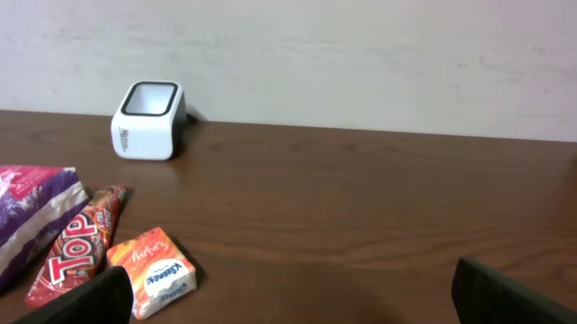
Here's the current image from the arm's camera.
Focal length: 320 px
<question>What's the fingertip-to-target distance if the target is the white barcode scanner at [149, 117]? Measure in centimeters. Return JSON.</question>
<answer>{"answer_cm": 42.9}</answer>
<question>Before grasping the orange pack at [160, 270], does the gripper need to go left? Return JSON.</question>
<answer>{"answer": true}</answer>
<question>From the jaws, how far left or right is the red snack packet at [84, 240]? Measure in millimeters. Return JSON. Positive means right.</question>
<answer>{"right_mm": -195}</answer>
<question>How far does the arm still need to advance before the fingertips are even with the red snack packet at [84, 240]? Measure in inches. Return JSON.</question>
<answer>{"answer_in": 7.0}</answer>
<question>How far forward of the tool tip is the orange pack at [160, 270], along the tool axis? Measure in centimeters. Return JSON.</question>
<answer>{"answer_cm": 13.4}</answer>
